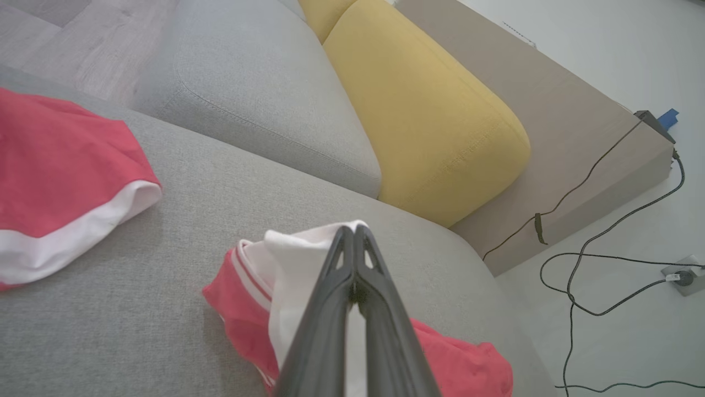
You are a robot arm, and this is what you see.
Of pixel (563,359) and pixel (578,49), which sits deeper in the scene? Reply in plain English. The farther one is pixel (578,49).
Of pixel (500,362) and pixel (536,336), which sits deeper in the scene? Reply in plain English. The farther one is pixel (536,336).
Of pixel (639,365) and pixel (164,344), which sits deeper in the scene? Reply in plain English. The farther one is pixel (639,365).
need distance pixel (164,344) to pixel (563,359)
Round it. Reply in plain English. Estimated: 45 inches.
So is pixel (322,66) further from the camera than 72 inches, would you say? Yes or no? No
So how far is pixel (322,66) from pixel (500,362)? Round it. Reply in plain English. About 39 inches apart.
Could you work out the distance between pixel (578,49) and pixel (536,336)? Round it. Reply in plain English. approx 45 inches
